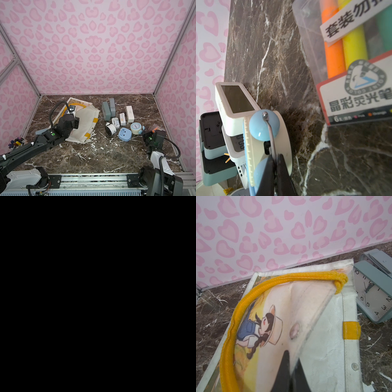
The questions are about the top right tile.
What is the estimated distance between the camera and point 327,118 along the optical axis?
0.11 metres

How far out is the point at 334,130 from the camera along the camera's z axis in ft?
0.42

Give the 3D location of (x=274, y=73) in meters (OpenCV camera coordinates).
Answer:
(-0.036, -0.041, 0.193)

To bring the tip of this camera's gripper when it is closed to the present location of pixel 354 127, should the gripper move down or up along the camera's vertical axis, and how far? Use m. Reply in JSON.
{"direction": "up", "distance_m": 0.025}

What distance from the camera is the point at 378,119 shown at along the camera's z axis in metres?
0.09

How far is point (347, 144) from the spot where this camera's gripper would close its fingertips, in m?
0.07

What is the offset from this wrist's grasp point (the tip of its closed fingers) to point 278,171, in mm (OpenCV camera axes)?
(6, -5, -20)

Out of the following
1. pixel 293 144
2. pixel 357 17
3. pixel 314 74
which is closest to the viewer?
pixel 357 17

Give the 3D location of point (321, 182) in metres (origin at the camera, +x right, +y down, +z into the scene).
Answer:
(0.031, 0.095, 0.140)

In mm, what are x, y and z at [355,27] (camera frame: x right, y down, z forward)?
(46, -51, 95)

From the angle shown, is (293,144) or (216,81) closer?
(293,144)

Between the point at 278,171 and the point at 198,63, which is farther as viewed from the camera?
the point at 198,63

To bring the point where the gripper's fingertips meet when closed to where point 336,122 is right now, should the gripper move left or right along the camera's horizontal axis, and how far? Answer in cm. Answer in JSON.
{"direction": "right", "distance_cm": 5.4}

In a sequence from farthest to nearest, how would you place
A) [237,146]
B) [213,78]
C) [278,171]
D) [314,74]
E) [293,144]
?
[213,78], [237,146], [293,144], [314,74], [278,171]

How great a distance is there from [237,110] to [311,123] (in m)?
0.14

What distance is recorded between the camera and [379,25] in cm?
9.0

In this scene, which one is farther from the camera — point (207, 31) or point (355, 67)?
point (207, 31)

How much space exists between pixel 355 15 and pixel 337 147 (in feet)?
0.37

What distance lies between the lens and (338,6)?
0.10 m

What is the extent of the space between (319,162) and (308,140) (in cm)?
2.6

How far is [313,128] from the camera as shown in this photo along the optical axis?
144mm

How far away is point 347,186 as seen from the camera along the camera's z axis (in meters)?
0.12

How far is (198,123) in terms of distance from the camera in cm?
50.0

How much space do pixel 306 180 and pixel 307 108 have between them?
93mm

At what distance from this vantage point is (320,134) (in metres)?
0.14

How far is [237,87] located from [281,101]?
0.518 feet

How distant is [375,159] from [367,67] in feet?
0.23
